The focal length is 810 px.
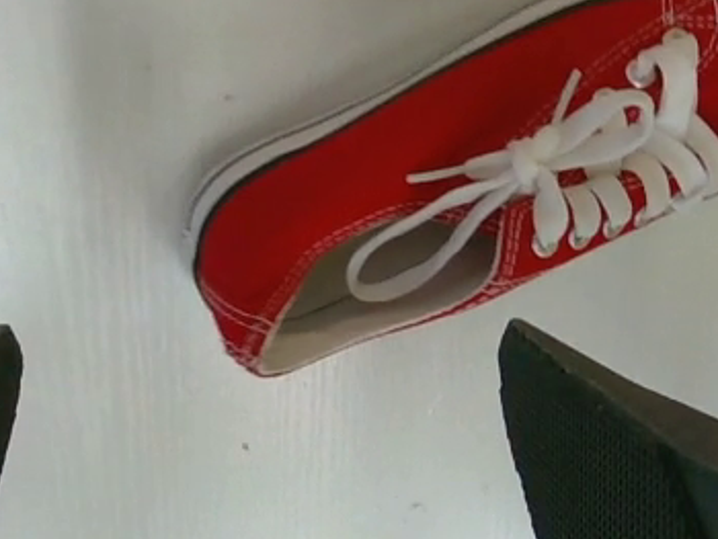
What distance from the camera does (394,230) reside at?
25.9 centimetres

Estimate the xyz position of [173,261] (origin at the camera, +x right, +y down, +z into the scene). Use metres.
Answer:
(-0.067, -0.003, 0.285)

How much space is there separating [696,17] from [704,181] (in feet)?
0.185

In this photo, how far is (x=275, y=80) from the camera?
278mm

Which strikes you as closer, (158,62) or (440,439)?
(158,62)

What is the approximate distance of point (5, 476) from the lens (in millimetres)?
289

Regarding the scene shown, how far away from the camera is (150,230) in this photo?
0.279m

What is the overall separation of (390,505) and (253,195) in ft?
0.539

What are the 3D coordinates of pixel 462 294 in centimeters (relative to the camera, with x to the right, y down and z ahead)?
(3.1, 0.7, 25.2)

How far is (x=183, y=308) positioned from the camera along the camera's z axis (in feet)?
0.958

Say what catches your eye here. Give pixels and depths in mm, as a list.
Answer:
- sneaker (497, 187): 253 mm

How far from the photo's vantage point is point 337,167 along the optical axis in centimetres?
25.3

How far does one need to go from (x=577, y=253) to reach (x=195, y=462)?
163mm

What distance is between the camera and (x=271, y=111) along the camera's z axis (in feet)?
0.922

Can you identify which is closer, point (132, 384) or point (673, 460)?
point (673, 460)

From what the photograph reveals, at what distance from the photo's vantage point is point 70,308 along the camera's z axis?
0.278 metres

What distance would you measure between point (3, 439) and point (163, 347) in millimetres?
161

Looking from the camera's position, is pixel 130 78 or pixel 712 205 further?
pixel 712 205
